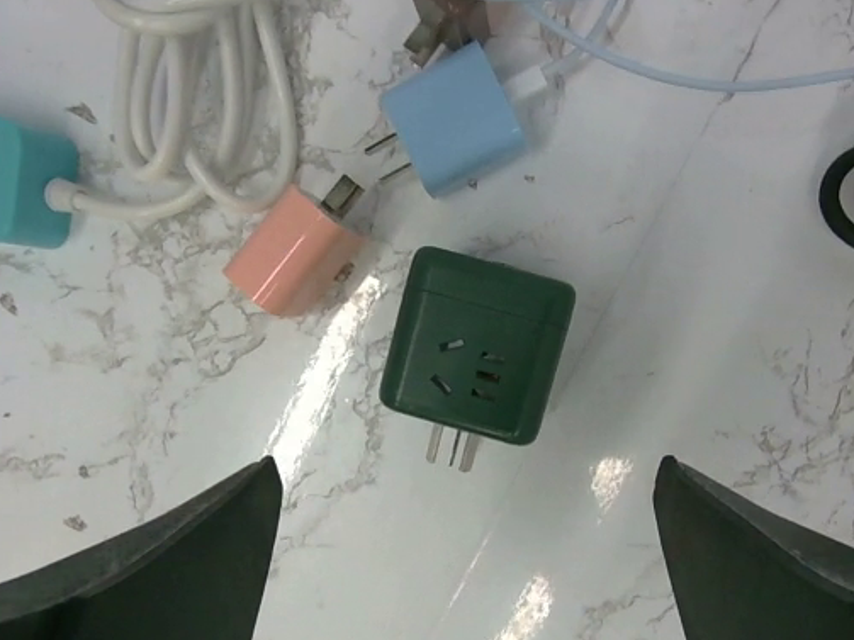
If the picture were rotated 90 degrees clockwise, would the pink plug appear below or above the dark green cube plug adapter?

above

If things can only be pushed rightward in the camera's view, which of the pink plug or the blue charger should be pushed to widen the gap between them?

the blue charger

